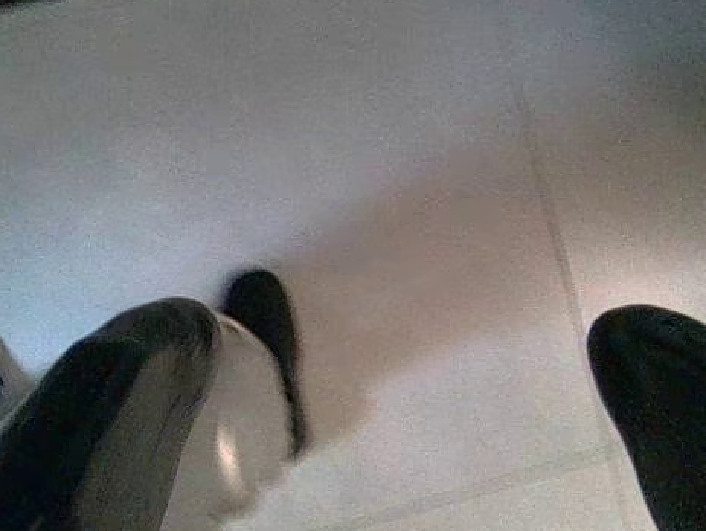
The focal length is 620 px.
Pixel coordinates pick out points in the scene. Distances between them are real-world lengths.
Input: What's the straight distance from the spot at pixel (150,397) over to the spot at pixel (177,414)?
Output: 0.013 metres
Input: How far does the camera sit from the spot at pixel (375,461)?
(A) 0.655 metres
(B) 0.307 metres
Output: (A) 0.655 metres
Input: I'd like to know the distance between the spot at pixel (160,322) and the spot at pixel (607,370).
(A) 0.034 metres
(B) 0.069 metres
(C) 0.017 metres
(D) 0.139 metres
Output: (B) 0.069 metres
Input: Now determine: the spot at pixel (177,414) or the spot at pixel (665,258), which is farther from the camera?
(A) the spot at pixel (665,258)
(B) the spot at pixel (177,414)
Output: (A) the spot at pixel (665,258)
